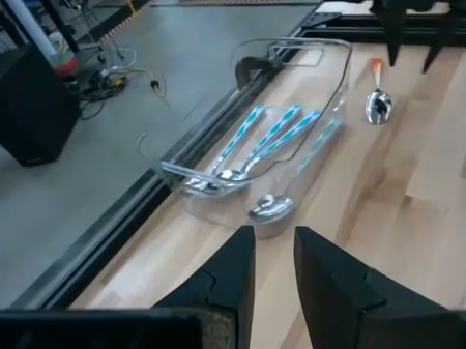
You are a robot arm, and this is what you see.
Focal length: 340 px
Work out how far left or right the orange-handled spoon at pixel (378,100) is from the claw.
=> 17.6 cm to the right
How far forward must the end effector still travel before its fingertips come level with the orange-handled spoon at pixel (378,100)?
=> 38.2 cm
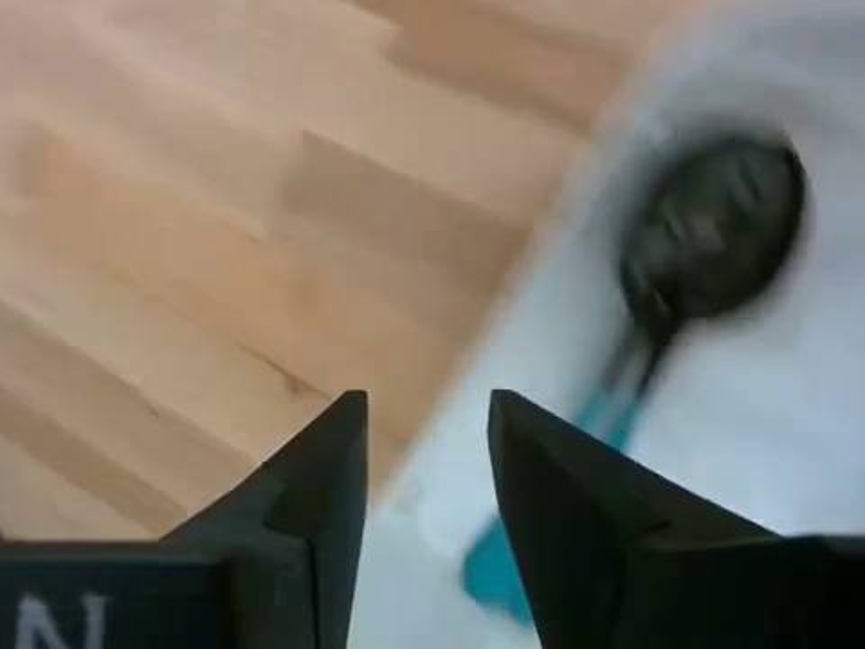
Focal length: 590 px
Work out how far left or right the teal-handled spoon at pixel (660,307) is from the claw.
=> 7.1 cm to the right
How far forward must the end effector still travel before its fingertips come level with the teal-handled spoon at pixel (660,307)?
=> 6.9 cm
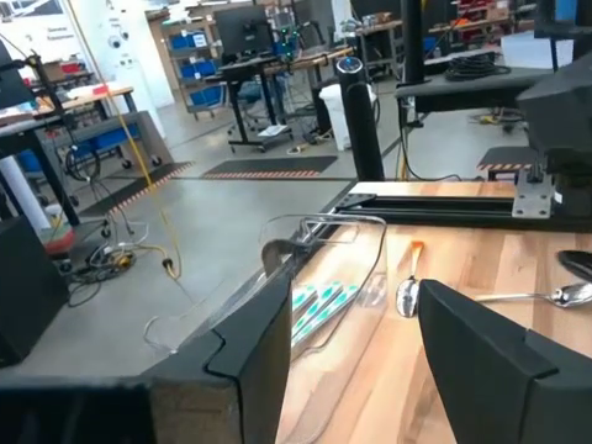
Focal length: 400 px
Work out how far left or right the plain silver spoon at pixel (514,296) is from the claw.
=> 21.3 cm to the right
How far forward must the end effector still travel before its fingertips come level with the plain silver spoon at pixel (514,296)?
=> 30.7 cm
